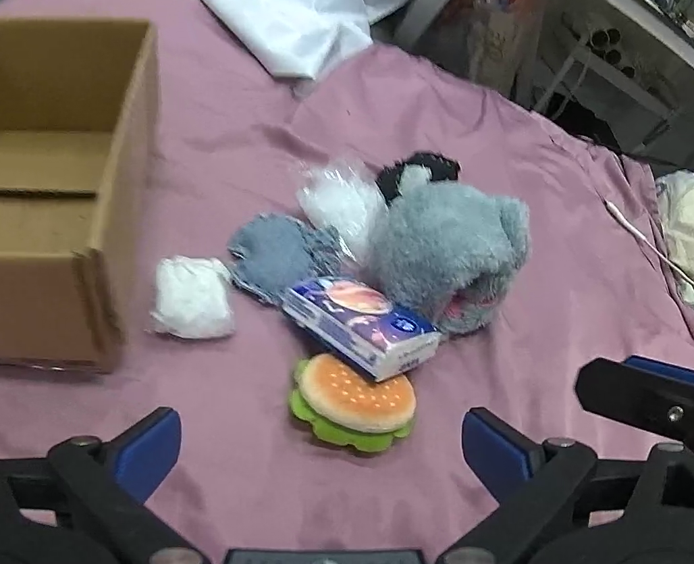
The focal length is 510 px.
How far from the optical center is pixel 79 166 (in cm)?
29.2

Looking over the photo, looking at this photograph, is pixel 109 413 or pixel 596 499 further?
pixel 109 413

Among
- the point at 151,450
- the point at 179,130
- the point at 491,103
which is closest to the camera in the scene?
the point at 151,450

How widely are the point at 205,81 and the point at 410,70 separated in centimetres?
23.3

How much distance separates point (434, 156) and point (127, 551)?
0.35 metres

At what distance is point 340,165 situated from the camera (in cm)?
34.5

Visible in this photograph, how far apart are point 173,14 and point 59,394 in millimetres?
421

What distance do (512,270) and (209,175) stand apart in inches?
8.18

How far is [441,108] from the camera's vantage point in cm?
49.1

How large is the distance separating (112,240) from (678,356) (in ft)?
1.52

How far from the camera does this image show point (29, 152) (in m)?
0.29

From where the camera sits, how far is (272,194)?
1.114 ft

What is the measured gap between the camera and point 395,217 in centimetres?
28.1

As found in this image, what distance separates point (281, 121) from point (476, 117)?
23.1cm

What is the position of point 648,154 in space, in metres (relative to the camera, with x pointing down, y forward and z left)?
(-0.274, 0.911, -0.646)

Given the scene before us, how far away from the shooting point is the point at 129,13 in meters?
0.44

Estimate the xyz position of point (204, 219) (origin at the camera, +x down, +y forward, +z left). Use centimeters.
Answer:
(-3.9, 30.5, 8.9)

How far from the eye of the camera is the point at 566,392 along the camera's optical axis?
0.32 metres

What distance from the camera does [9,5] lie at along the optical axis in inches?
15.60

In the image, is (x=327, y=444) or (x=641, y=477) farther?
(x=327, y=444)

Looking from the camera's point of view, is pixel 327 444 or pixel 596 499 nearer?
pixel 596 499

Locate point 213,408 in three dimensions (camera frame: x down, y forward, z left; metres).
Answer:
(0.062, 0.233, 0.065)

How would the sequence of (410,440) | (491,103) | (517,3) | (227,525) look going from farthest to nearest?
(517,3) → (491,103) → (410,440) → (227,525)
